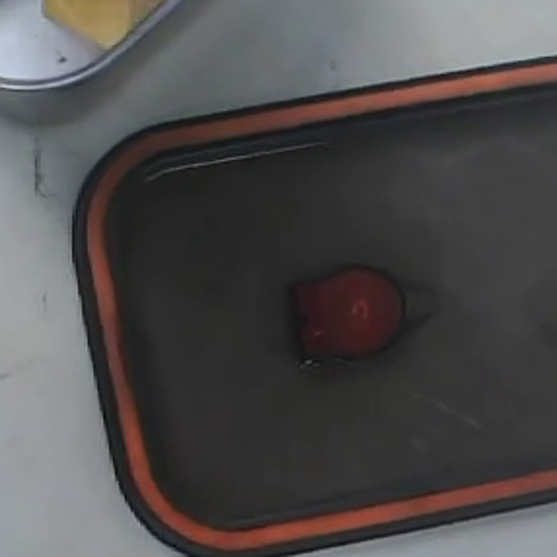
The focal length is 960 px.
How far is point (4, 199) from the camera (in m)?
0.336
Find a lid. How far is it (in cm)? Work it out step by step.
Position in the image: (517, 217)
Opposite edges: (360, 88), (447, 523)
Size in the image = √((447 − 360)² + (523 − 88)²) = 444 px
Actual size ≈ 15.6 cm
Depth = focal length × actual size / size in the image = 960 × 15.6 / 444 = 33.7 cm
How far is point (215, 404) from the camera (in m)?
0.335
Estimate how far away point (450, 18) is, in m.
0.352
